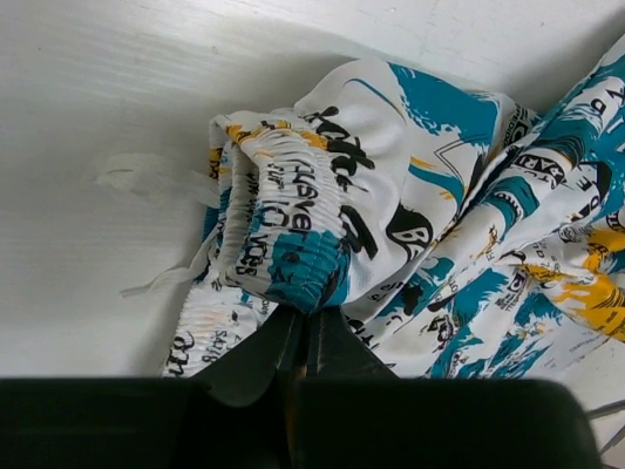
Could you tell me how far apart the white drawstring at pixel <150, 182> and pixel <63, 38> really are?
(a) 4.8 inches (b) 2.6 inches (c) 1.4 inches (d) 9.0 inches
=> b
Does the bunched waistband at pixel <297, 272> appear closer to the camera than the white drawstring at pixel <150, 182> in this picture?
(a) No (b) Yes
=> b
how much behind pixel <495, 232> is pixel <168, 338>
(a) 0.5 inches (b) 1.5 inches (c) 0.9 inches
=> b
camera distance: pixel <63, 38> less than pixel <251, 312>?
(a) No (b) Yes
=> b
Any idea how far pixel <323, 323> is from the bunched waistband at pixel <297, 272>?
=> 0.7 inches
please estimate depth for pixel <556, 120>
(a) 2.2 inches (b) 9.9 inches (c) 4.6 inches
=> b
Does pixel <598, 265> lie beyond 6 inches of the camera?
(a) Yes (b) No
=> a
Find the distance between pixel <323, 323> and the camera.
(a) 9.5 inches (b) 20.5 inches (c) 4.4 inches (d) 44.2 inches
=> c
